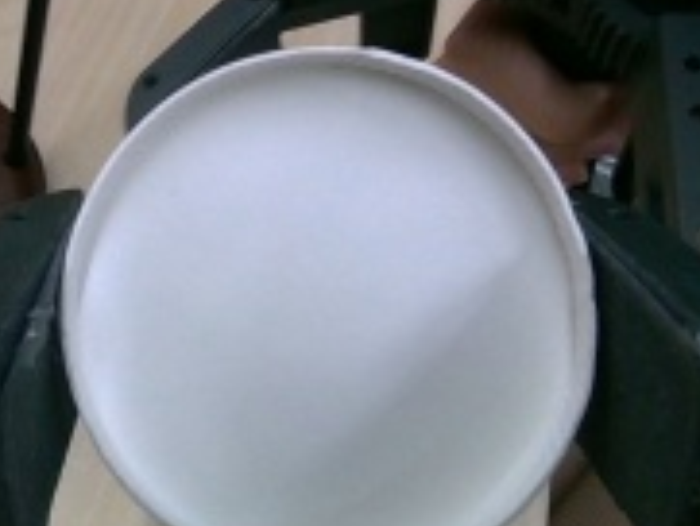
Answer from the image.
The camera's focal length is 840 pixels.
1. nearer the camera? pixel (539,133) or pixel (481,481)
pixel (481,481)
2. Please identify which of pixel (531,79) and pixel (284,110) is nearest the camera.
pixel (284,110)
3. Estimate the camera's range to pixel (268,303). In centimeters, please.
8.4
4. What's the z-distance of pixel (36,516) from the camera? In centimeters, please.
7.7
